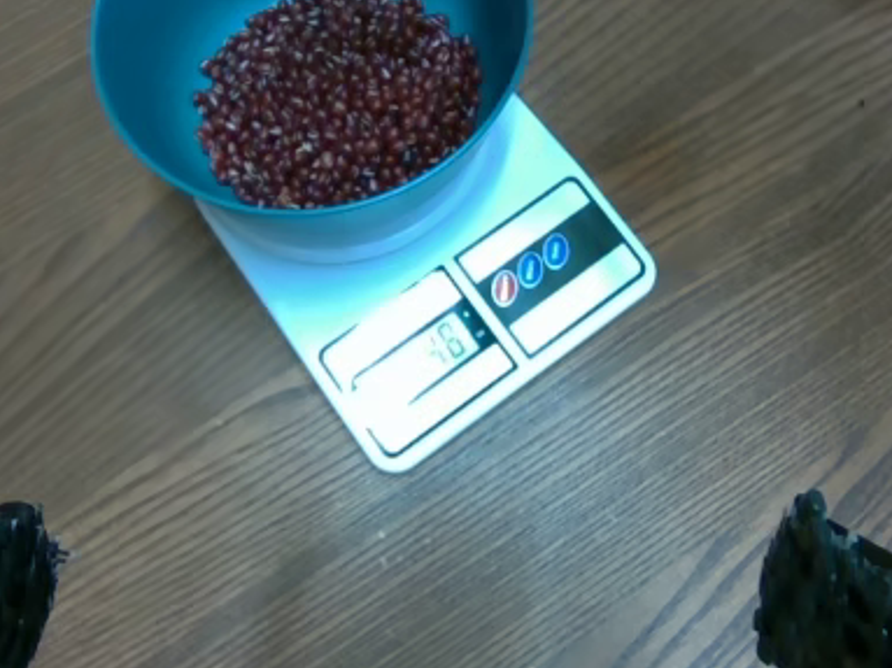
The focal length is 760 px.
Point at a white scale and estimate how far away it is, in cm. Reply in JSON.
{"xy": [429, 313], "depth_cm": 33.1}
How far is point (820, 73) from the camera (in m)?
0.379
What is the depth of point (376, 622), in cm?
31.2
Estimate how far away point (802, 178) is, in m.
0.362
